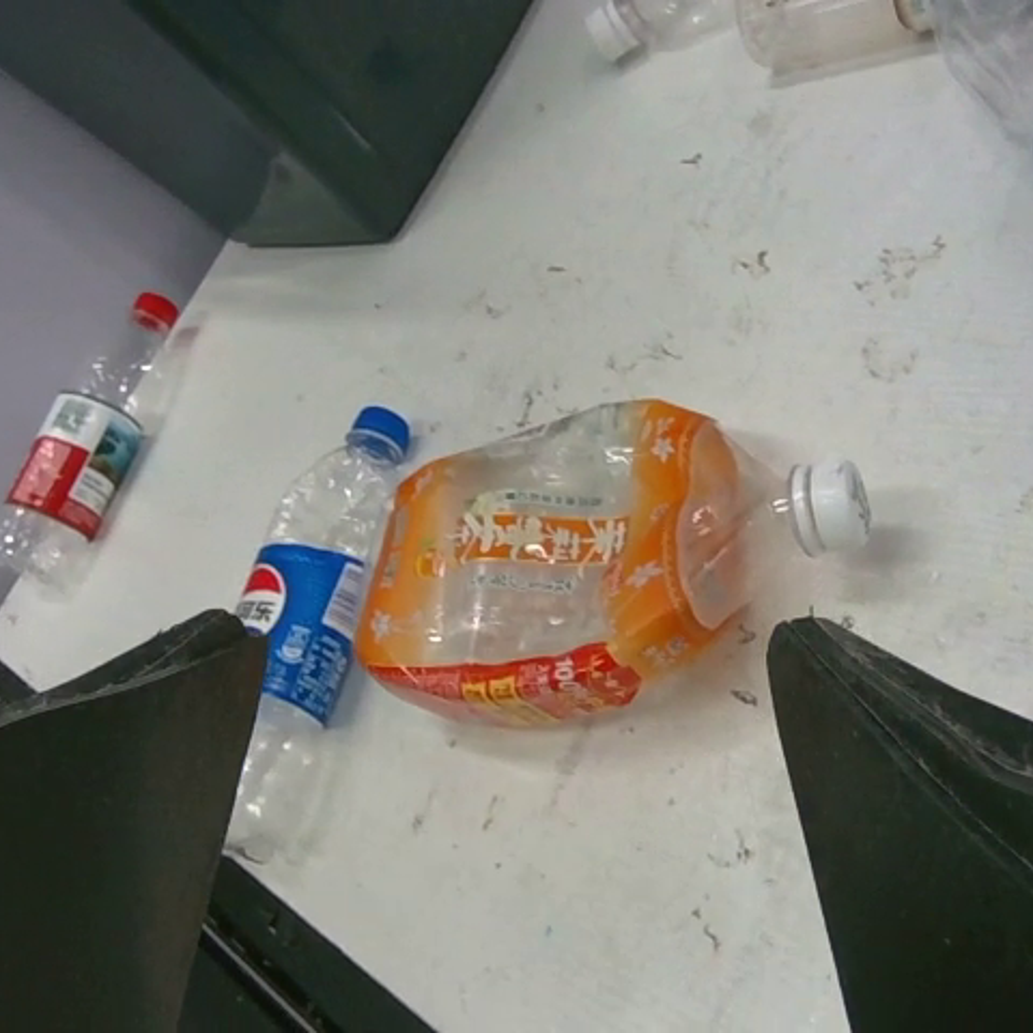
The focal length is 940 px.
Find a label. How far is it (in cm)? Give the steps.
Pixel: (85, 450)
Opposite edges: (51, 516), (107, 404)
Apparent span = √((107 - 51)² + (516 - 404)²) = 125 px
Physical span ≈ 8.7 cm
Depth = focal length · physical span / apparent span = 940 · 8.7 / 125 = 65.4 cm
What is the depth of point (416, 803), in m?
0.398
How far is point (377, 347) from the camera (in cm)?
58.1
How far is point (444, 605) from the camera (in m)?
0.356
